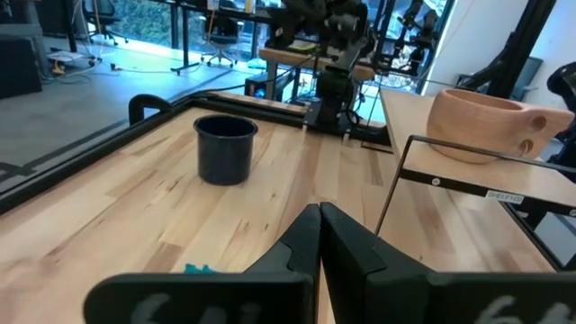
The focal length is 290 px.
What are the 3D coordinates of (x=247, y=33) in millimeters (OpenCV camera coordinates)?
(-690, -2112, 4663)

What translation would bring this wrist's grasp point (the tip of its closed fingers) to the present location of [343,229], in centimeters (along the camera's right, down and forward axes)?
(0.4, -0.1, -2.9)

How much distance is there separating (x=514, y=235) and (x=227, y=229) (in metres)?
0.467

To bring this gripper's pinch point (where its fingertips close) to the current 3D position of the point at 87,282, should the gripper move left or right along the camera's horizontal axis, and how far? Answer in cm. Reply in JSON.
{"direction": "left", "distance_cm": 21.6}

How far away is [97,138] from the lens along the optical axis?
2288 millimetres

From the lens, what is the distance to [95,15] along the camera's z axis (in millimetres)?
4460

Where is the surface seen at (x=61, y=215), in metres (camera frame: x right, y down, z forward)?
(-0.290, 0.064, 0.365)

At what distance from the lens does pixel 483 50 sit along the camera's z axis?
405.4 cm

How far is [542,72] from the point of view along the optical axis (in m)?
3.684

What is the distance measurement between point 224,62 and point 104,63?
5.928 ft

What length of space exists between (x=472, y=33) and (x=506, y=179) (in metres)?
4.744

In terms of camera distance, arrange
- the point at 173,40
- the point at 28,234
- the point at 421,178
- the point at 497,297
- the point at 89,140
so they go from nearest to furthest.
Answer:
the point at 497,297, the point at 421,178, the point at 28,234, the point at 89,140, the point at 173,40

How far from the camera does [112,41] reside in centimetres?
488.6

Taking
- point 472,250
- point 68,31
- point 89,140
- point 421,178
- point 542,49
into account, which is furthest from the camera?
point 68,31

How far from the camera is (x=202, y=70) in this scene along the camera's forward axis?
4619mm

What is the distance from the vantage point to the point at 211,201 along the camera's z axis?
43.9cm

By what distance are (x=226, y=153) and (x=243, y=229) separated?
0.122 meters

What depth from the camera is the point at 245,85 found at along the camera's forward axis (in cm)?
266.2

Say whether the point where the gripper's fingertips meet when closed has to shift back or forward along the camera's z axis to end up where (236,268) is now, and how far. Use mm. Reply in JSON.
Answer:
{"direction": "forward", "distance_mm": 226}

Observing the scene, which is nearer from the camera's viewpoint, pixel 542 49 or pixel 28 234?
pixel 28 234

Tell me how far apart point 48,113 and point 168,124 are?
265.9cm

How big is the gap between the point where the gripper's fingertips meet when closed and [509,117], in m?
0.293

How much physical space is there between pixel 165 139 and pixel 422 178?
19.50 inches

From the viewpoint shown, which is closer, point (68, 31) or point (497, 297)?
point (497, 297)

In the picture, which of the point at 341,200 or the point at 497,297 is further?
the point at 341,200

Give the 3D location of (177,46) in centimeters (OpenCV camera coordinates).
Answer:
(-189.6, -199.3, 485.6)

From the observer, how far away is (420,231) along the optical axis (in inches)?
17.73
